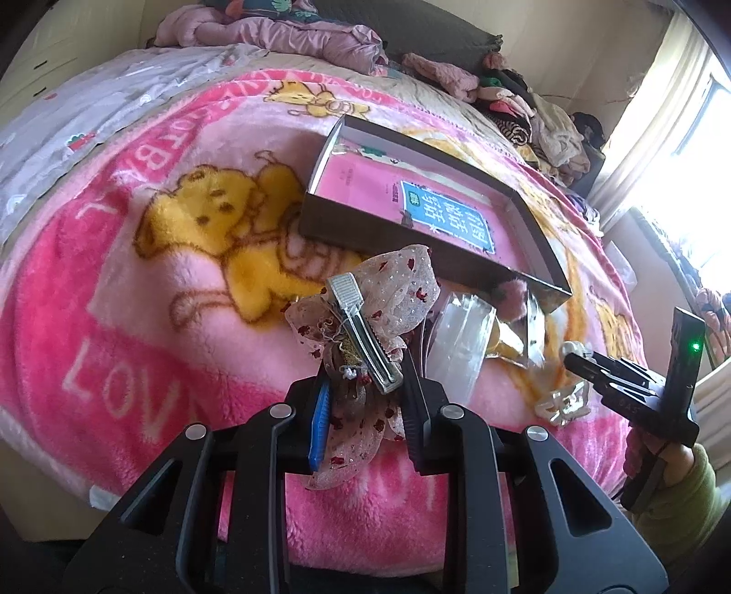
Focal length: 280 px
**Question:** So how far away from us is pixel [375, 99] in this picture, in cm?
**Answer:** 58.0 centimeters.

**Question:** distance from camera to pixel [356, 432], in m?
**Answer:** 0.100 meters.

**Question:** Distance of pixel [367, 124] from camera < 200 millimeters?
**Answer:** No.

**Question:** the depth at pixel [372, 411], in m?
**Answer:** 0.100 meters.

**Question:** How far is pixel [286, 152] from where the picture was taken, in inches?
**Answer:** 11.1 inches.

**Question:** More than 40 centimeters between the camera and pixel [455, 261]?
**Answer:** No.

